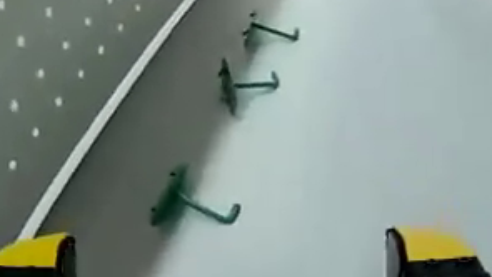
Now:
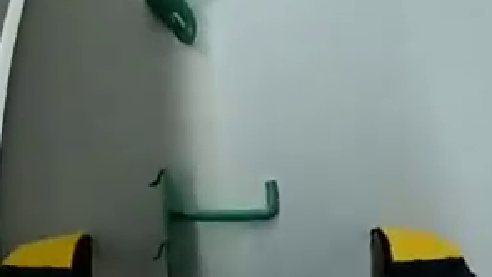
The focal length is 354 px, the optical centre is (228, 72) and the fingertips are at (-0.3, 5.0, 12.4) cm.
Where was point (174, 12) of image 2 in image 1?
[230, 94]
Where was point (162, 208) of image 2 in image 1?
[172, 190]
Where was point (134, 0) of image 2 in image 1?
[214, 80]
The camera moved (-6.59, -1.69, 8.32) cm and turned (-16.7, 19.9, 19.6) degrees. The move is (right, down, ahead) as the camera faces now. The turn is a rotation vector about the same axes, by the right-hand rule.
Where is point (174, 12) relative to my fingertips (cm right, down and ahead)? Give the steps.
In image 1: (230, 94)
Lens distortion: small
Without the rotation = (230, 94) rotated by (16.7, -19.9, -19.6) degrees = (92, 9)
Disparity in x = 92 − 174 = -82 px
Pixels from centre = 92 − 228 = -136 px
Depth = (focal length × move right − pixels from centre × move ahead) ÷ disparity = (354 × (-6.59) − (-136) × 8.32) ÷ (-82) = (-2332.86 − (-1131.52)) ÷ (-82) = -1201.34 ÷ (-82) = 14.7 cm
Right of the camera = (x − centre x) × depth ÷ focal length = (174 − 228) × 14.7 ÷ 354 = -2.2 cm
Down from the camera = (y − centre y) × depth ÷ focal length = (12 − 72) × 14.7 ÷ 354 = -2.5 cm
From the fingertips = (right, down, depth) − fingertips = (-2.2, -2.5, 14.7) − (-0.3, 5.0, 12.4) = (-1.9, -7.5, 2.3) cm
Would the fingertips close on that exact spot? no
